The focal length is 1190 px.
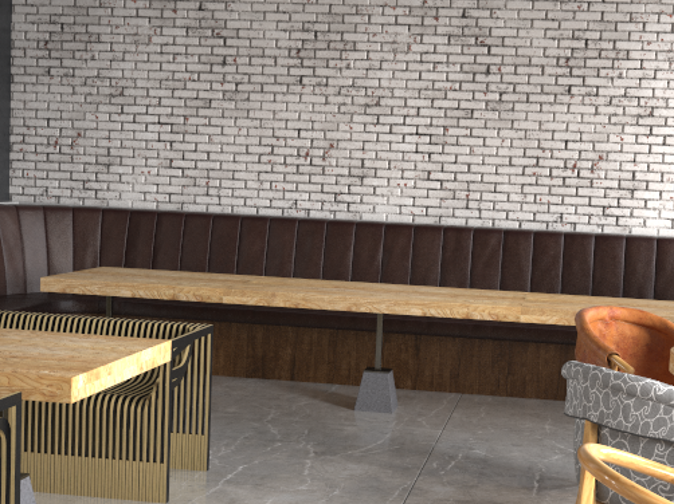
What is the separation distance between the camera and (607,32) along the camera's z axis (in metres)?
8.85

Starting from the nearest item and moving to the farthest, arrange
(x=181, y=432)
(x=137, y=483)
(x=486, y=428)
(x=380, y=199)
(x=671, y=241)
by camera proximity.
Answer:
(x=137, y=483)
(x=181, y=432)
(x=486, y=428)
(x=671, y=241)
(x=380, y=199)

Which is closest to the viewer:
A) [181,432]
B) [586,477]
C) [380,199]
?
[586,477]

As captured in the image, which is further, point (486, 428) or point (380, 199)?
point (380, 199)

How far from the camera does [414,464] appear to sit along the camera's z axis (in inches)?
241

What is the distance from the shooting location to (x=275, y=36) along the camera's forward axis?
9.34m

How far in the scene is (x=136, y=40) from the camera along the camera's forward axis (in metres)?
9.56

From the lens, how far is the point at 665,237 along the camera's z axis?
8.44 meters

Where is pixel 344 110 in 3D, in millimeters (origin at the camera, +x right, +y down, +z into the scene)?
(61, -1094, 9272)

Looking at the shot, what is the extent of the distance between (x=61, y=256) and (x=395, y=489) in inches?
170

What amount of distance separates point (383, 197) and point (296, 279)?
1.46m

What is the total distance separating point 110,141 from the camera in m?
9.65

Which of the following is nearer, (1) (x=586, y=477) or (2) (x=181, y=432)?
(1) (x=586, y=477)

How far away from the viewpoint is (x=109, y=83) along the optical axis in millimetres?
9633

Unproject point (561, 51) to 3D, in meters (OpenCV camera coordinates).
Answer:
(1.69, -1.50, 8.92)

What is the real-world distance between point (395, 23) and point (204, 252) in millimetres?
2276

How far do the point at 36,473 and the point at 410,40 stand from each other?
4.98 m

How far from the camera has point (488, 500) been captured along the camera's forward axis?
5.47 m

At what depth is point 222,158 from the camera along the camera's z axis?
948cm

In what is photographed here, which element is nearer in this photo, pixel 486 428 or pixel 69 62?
pixel 486 428

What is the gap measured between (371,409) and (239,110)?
10.0 ft

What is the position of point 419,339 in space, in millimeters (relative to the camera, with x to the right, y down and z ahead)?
(576, 613, 8254)

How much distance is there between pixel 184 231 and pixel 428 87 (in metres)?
2.16
